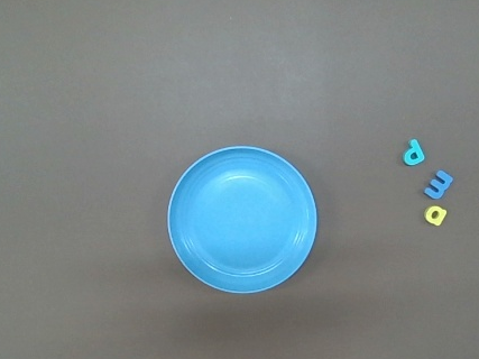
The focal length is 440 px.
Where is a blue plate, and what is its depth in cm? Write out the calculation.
Position in the image: (241, 206)
Edge pixels: (168, 219), (315, 219)
Span in pixels = 315 - 168 = 147 px
Real span ≈ 19.6 cm
Depth = focal length * real span / span in pixels = 440 * 19.6 / 147 = 58.7 cm
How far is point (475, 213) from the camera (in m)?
0.597
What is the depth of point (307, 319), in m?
0.628
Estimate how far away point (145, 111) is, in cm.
58.0
